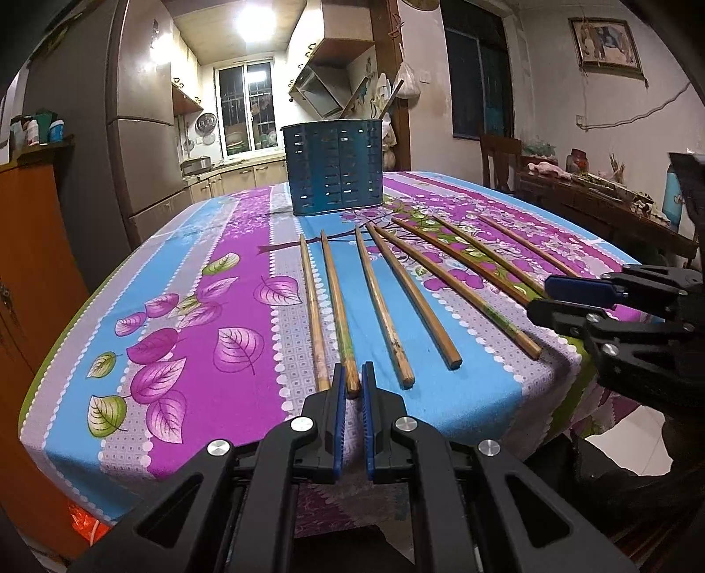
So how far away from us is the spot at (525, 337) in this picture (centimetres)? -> It's about 13.9 centimetres away.
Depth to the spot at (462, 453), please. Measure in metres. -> It's roughly 0.066 metres from the lens.
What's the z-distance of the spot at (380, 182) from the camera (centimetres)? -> I'd say 41.0 centimetres.
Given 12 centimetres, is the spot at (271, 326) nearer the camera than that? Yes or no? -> No.
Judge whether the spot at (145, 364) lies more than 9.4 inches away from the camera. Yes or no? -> No.
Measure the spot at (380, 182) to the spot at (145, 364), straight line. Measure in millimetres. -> It comes to 393 millimetres.
